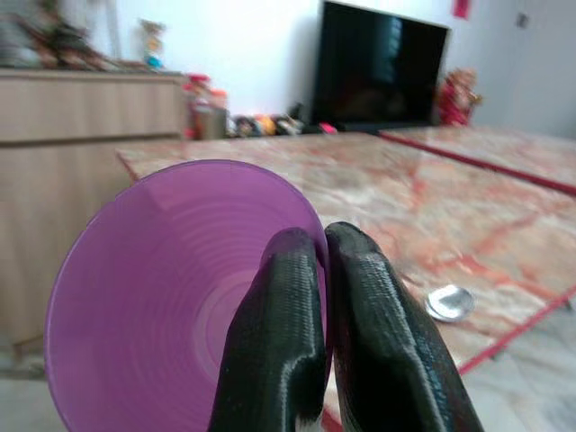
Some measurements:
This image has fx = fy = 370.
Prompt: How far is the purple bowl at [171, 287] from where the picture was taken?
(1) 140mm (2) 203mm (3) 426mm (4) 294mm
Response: (1)

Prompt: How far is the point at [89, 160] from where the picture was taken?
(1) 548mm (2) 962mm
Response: (2)

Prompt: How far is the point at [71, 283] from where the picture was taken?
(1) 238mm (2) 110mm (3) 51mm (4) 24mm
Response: (2)

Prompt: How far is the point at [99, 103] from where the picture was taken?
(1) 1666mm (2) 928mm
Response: (2)

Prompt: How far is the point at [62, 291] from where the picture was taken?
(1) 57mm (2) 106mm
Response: (2)

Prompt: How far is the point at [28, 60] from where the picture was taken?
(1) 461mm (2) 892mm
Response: (2)

